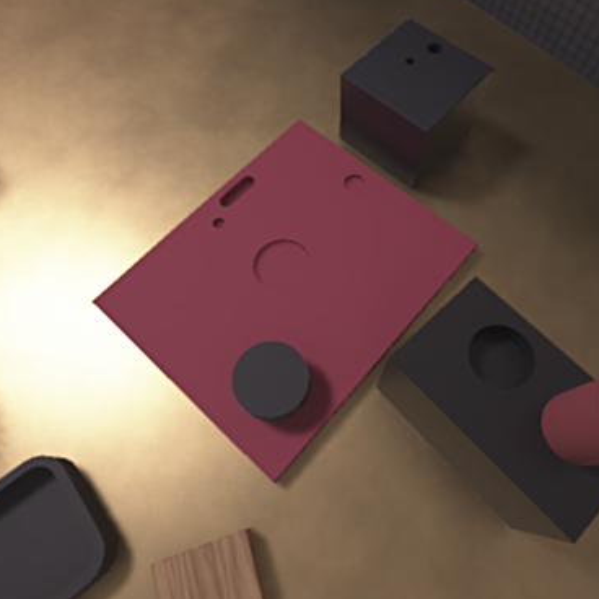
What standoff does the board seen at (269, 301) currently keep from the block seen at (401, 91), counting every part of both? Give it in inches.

~0.4in

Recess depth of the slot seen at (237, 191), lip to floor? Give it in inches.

~0.3in

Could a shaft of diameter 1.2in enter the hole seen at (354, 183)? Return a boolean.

false

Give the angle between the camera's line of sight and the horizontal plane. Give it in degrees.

~68°

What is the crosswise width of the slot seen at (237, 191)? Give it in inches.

~0.4in

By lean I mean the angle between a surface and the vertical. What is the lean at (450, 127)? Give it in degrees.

~0°

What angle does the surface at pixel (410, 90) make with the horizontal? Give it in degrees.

~0°

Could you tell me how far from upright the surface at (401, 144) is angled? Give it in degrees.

~0°

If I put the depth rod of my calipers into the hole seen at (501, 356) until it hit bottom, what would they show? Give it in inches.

~0.5in

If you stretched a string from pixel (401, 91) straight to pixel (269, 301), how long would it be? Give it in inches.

~6.4in

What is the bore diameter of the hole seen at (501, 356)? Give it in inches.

~1.3in

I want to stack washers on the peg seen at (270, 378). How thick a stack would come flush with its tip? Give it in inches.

~0.8in

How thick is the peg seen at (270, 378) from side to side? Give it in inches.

~1.7in

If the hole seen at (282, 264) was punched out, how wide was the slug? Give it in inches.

~1.5in

